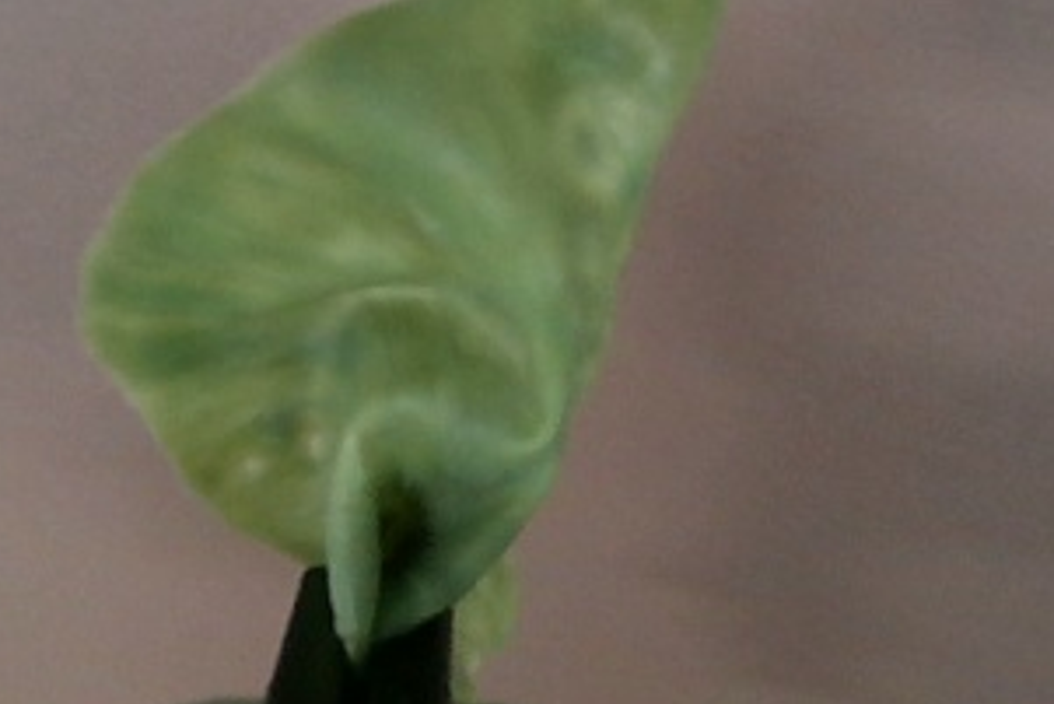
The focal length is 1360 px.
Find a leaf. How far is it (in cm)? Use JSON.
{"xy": [397, 246], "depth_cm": 13.8}
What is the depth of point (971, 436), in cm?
24.8
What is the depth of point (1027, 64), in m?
0.23
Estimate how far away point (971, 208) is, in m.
0.24
